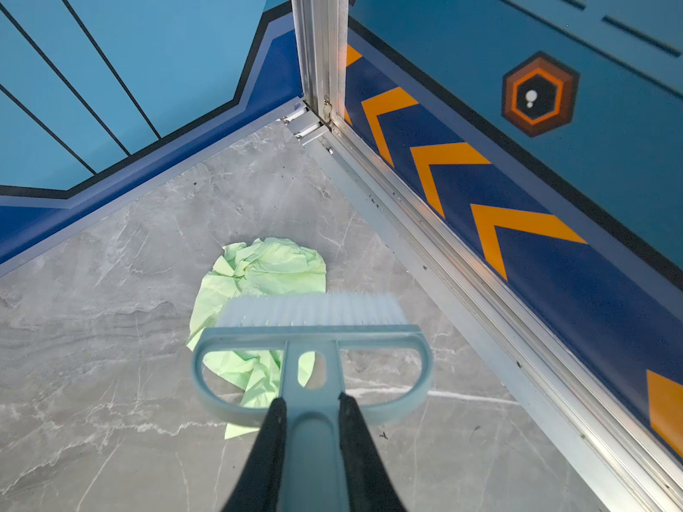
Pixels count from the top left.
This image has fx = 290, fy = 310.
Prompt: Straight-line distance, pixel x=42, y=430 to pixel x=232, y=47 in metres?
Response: Approx. 0.349 m.

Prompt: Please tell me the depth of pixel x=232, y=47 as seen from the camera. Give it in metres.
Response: Approx. 0.274 m.

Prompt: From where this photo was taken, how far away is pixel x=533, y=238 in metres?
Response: Approx. 0.250 m.

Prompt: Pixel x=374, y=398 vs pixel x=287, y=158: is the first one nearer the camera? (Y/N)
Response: Y.

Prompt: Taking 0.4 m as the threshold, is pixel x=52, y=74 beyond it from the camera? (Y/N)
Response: N.

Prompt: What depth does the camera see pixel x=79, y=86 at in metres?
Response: Approx. 0.216 m.

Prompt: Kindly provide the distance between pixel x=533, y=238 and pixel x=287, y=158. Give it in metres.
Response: Approx. 0.233 m.

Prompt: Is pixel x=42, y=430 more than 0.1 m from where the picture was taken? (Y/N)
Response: Y.

